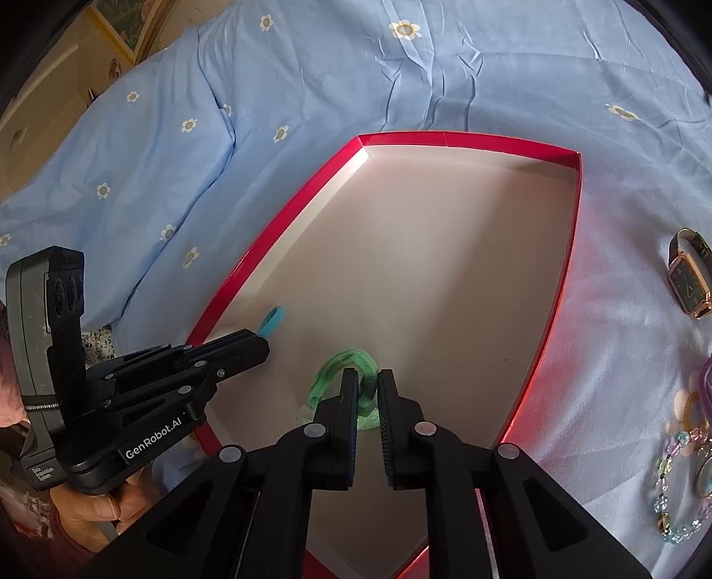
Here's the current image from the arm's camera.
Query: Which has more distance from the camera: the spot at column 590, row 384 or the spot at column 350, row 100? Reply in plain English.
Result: Checking the spot at column 350, row 100 against the spot at column 590, row 384, the farther from the camera turns out to be the spot at column 350, row 100.
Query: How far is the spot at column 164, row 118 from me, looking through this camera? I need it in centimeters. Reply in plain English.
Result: The spot at column 164, row 118 appears at a camera distance of 48.7 centimetres.
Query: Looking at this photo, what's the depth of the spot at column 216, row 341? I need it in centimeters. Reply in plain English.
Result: The distance between the camera and the spot at column 216, row 341 comes out to 16.0 centimetres.
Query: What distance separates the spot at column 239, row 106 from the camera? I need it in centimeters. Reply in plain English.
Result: From the viewpoint of this photo, the spot at column 239, row 106 is 52.0 centimetres away.
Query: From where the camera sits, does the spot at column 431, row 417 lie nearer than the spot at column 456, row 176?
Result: Yes.
